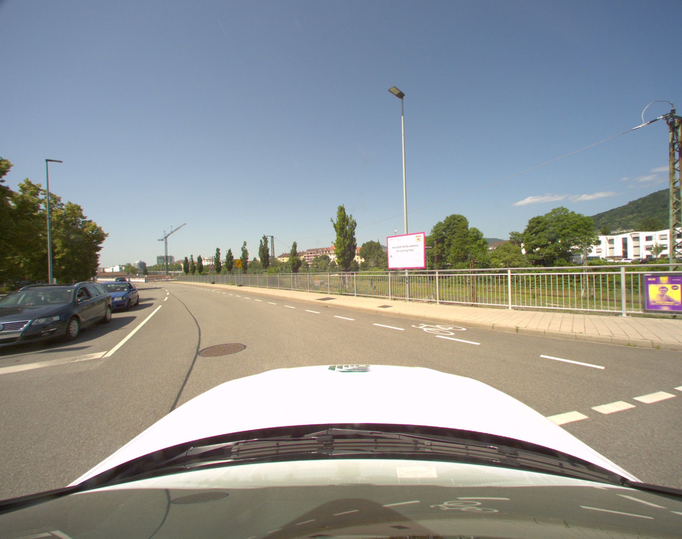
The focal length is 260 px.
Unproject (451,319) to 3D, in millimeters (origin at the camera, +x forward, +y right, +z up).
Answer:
(7251, 2999, -1429)

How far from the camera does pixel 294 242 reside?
21927 mm

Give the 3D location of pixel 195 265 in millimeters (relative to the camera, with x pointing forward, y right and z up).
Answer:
(59704, -35277, 604)

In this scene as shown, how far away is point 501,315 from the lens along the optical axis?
7.27m

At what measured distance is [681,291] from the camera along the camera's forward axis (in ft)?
19.7

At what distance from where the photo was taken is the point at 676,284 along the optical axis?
239 inches

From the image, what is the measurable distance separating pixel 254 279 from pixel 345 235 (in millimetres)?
13958

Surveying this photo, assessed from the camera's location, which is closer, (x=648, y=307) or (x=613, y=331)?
(x=613, y=331)

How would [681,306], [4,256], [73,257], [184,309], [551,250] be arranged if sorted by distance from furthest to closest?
[551,250] > [73,257] > [4,256] > [184,309] > [681,306]

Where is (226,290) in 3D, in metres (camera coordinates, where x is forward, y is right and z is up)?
(23.90, -11.12, -2.13)

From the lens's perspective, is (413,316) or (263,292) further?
(263,292)

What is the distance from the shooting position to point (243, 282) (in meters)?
28.7

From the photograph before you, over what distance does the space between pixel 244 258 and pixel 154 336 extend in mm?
27377

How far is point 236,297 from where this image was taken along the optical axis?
17.0 meters

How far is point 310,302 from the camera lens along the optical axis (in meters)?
13.2

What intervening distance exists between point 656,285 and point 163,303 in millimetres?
19546

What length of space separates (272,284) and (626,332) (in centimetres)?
2130

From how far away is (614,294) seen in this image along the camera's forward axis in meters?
6.52

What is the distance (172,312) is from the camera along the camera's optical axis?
10731 mm

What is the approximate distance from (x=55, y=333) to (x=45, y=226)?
1287 centimetres

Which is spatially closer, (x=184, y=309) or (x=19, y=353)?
(x=19, y=353)

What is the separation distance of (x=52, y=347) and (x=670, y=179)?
77.8ft

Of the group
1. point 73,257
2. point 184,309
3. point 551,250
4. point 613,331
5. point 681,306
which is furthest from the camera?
point 551,250
